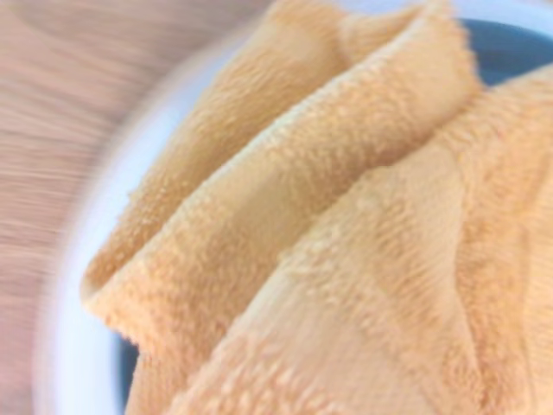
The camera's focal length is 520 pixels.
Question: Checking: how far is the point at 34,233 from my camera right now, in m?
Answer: 0.19 m.

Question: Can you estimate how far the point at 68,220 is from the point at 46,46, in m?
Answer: 0.07 m.

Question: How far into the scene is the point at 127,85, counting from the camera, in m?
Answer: 0.20 m.

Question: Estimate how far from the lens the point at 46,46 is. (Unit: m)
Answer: 0.20 m.

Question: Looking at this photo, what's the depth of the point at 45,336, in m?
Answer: 0.19 m.

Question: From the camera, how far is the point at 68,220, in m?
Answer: 0.19 m.

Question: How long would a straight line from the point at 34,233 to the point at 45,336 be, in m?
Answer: 0.04 m.

